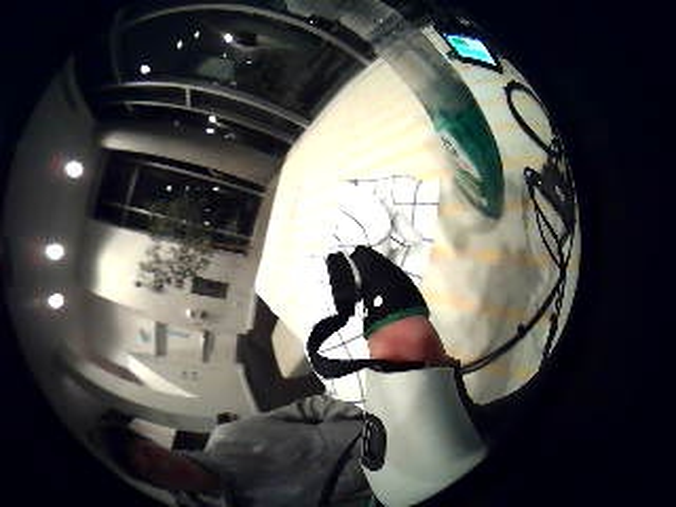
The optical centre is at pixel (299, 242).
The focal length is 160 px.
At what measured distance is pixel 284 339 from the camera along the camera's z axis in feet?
3.73

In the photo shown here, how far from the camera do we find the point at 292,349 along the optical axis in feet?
3.28
